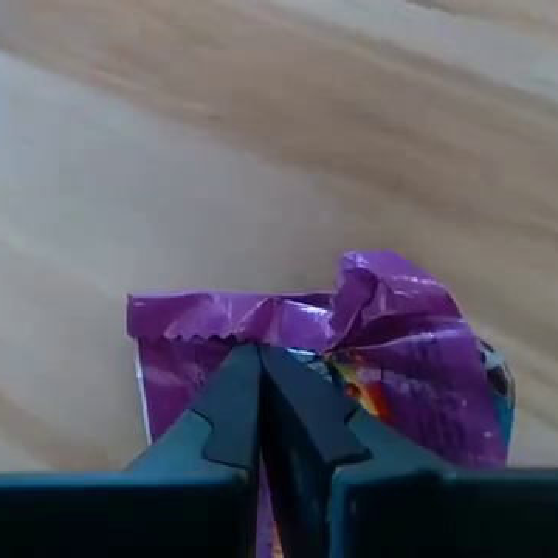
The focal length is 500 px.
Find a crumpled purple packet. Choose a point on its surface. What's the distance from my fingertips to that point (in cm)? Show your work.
Where the fingertips would meet: pixel (266, 366), depth ≈ 10.9 cm
Crumpled purple packet: pixel (392, 349), depth ≈ 9.6 cm
Forward = object depth − fingertip depth = 9.6 − 10.9 = -1.3 cm
Right of the fingertips ≈ 2.3 cm
Down from the fingertips ≈ -0.5 cm
Distance = √(forward² + right² + down²) = √((-1.3)² + 2.3² + (-0.5)²) = 2.7 cm
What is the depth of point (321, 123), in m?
0.11
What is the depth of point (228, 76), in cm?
11.5
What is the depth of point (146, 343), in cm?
11.0
